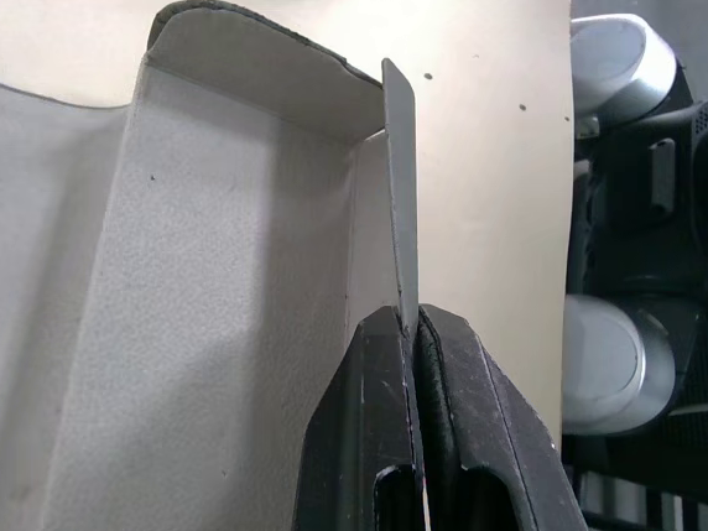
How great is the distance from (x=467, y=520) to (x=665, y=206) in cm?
30.6

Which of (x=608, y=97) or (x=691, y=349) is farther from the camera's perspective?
(x=608, y=97)

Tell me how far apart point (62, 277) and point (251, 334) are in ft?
0.139

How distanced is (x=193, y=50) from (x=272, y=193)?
38 mm

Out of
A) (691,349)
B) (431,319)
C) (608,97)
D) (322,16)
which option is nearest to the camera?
(431,319)

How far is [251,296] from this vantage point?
11.7 centimetres

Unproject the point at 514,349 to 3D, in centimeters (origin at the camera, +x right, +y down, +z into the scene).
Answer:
(5.0, 2.6, 15.0)

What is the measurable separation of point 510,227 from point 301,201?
0.237 ft

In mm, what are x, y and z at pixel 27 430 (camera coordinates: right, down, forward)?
(-64, 33, 96)

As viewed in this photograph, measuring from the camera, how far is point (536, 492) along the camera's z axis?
5.5 centimetres

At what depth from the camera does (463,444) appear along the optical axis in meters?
0.059

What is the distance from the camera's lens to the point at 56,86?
0.116 m

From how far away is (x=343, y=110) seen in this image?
0.129 meters

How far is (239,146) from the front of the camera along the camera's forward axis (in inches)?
4.90

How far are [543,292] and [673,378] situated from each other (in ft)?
0.649

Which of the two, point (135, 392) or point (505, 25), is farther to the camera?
point (505, 25)

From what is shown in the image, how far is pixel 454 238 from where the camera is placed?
0.491ft

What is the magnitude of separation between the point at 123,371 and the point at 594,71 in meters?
0.389

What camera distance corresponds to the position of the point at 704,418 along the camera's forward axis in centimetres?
33.6

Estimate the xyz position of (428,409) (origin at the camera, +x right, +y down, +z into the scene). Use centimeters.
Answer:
(1.1, 2.0, 6.8)

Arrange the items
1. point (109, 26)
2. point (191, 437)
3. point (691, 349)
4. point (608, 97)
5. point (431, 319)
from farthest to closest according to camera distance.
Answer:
point (608, 97) → point (691, 349) → point (109, 26) → point (191, 437) → point (431, 319)

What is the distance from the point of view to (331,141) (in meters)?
0.137

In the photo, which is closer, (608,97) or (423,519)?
(423,519)
